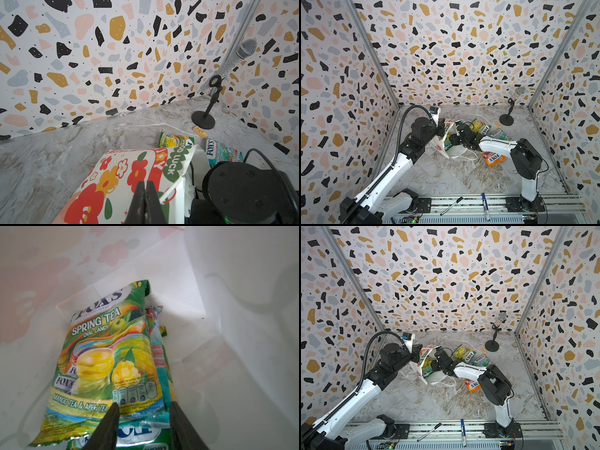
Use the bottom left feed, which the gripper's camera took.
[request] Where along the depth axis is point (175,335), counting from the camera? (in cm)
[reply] about 19.6 cm
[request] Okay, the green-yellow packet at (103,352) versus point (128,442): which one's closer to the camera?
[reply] point (128,442)
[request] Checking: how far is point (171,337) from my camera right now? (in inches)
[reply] about 7.8 in
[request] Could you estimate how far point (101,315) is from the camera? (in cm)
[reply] about 16.0 cm
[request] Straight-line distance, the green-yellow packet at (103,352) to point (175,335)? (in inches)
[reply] about 4.3 in
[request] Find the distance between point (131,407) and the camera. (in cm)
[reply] about 10.4 cm
